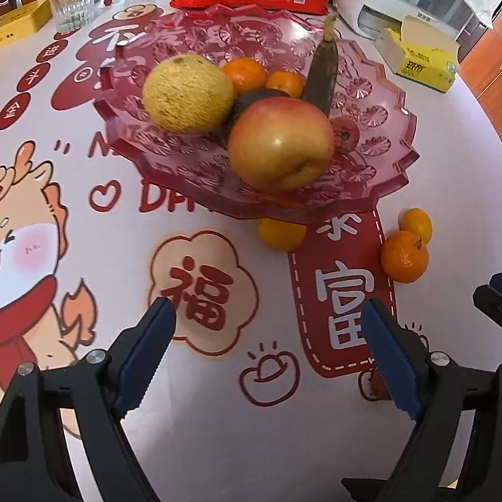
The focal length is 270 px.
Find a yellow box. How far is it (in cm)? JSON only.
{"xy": [418, 52], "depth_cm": 33.7}
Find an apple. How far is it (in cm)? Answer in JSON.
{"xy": [280, 147], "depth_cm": 14.2}
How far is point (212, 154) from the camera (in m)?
0.220
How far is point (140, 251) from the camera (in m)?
0.191
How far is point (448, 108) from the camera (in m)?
0.383
